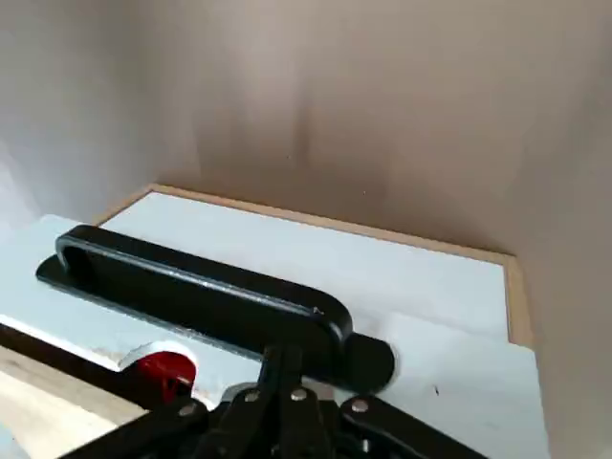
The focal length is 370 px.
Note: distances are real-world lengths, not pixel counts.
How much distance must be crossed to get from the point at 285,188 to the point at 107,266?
6.32 inches

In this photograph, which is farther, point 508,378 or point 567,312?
point 567,312

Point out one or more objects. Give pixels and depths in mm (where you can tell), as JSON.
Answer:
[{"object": "red toy car", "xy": [163, 367], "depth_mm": 182}, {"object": "drawer", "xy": [411, 288], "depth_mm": 249}, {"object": "black handle", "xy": [202, 292]}]

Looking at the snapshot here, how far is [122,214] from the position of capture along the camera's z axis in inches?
13.12

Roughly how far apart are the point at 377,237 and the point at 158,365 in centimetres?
18.5

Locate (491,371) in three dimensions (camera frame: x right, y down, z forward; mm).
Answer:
(86, 65, 171)

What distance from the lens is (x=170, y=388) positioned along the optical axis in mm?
184

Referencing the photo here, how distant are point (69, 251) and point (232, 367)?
11.6 centimetres

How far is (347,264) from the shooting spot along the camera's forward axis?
0.27m

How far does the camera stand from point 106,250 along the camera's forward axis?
187 millimetres

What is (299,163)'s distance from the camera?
30.4cm

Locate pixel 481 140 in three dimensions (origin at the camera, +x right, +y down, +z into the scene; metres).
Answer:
(0.115, -0.060, 0.243)

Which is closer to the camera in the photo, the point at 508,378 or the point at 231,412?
the point at 231,412

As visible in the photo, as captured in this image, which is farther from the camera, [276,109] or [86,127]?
[86,127]

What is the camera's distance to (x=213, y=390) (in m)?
0.15

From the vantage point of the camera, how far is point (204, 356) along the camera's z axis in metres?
0.17

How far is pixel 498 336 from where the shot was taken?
214 millimetres

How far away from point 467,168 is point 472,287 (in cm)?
8.2
